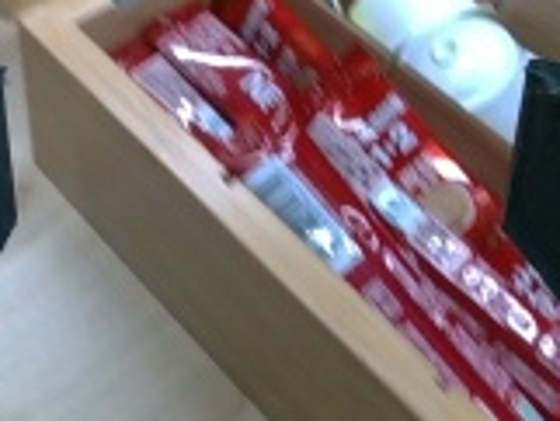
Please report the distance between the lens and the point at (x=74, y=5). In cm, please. 21.3 centimetres
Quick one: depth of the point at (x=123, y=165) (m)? 0.209 metres
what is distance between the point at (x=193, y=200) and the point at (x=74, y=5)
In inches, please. 2.9 inches
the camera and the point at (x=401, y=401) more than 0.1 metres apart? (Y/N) Y
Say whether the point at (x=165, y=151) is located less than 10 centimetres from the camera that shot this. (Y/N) N
